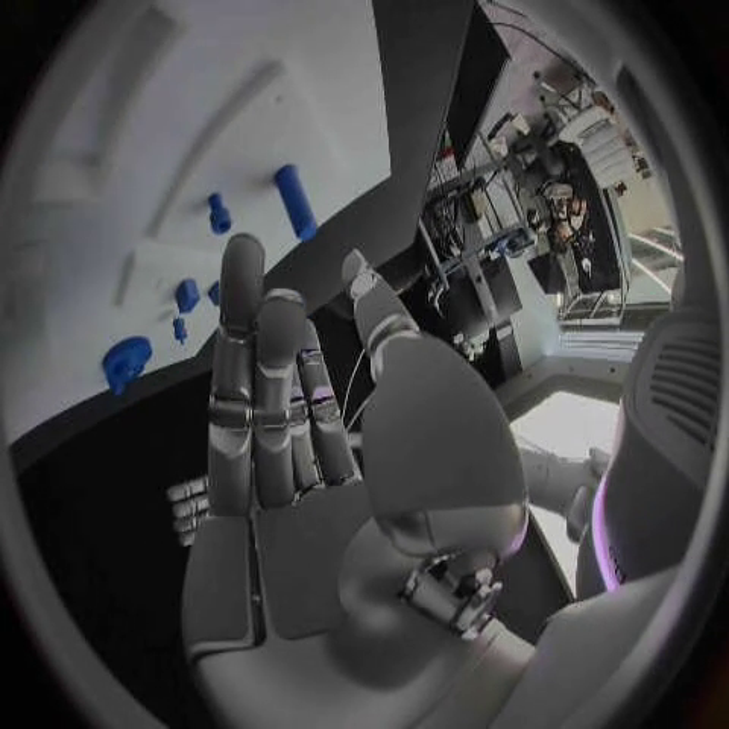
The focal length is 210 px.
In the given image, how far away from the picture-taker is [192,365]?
0.375 metres

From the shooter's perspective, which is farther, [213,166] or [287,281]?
[287,281]

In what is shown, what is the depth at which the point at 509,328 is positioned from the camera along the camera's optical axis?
2.826 meters

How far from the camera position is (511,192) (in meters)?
0.873

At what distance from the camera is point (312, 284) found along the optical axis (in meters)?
0.438

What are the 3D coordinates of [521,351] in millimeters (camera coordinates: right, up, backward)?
(2786, 165, -2848)

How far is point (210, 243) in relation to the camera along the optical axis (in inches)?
5.16

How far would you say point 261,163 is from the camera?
0.101m

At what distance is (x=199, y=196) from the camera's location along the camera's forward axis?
0.088 m

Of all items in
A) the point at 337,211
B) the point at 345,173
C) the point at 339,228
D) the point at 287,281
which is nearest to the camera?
the point at 345,173

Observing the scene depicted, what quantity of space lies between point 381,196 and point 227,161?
213 millimetres

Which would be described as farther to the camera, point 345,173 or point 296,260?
point 296,260

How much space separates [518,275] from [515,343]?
91.3cm

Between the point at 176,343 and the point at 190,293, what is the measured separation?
6.00 inches

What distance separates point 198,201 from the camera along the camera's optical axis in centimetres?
9.0

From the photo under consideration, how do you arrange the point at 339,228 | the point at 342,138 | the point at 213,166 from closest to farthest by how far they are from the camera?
the point at 213,166 → the point at 342,138 → the point at 339,228

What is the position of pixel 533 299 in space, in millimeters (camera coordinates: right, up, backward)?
(2891, 844, -2587)

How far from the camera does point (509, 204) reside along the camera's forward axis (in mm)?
2191

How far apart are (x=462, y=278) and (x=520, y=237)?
505mm

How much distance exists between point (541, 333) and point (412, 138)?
3.967 metres

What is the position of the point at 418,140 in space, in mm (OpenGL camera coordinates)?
(62, 187, -159)

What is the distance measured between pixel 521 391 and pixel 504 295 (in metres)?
2.442
